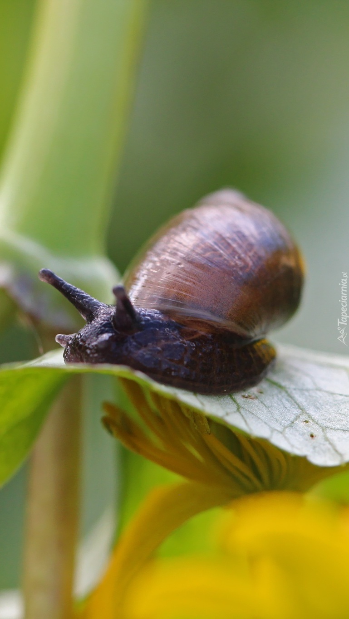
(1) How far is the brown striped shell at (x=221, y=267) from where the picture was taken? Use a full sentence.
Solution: From the lens, the brown striped shell at (x=221, y=267) is about 7.2 cm away.
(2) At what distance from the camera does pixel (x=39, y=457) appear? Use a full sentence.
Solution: As far as I can tell, pixel (x=39, y=457) is 7.7 cm from the camera.
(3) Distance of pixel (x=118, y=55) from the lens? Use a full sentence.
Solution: Pixel (x=118, y=55) has a depth from the camera of 8.0 cm.
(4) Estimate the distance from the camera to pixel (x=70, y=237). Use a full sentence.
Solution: Pixel (x=70, y=237) has a depth from the camera of 7.6 cm.
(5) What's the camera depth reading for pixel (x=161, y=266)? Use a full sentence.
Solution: Measured from the camera, pixel (x=161, y=266) is 7.2 cm away.
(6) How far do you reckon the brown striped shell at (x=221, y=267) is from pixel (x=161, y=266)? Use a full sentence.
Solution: Taking depth into account, the brown striped shell at (x=221, y=267) and pixel (x=161, y=266) are 0.4 cm apart.
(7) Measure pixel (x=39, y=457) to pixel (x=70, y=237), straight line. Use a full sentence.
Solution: The estimated distance from pixel (x=70, y=237) to pixel (x=39, y=457) is 1.5 cm.
